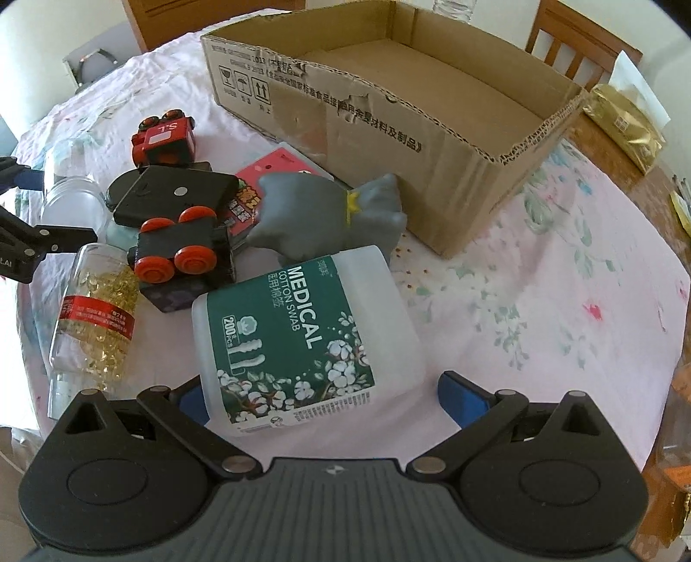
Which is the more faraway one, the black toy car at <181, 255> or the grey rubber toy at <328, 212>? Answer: grey rubber toy
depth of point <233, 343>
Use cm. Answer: 11.3
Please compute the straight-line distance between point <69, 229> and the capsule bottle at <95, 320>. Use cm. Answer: 9.3
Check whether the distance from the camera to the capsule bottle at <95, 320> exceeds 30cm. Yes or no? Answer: No
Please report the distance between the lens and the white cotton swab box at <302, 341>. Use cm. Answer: 11.4
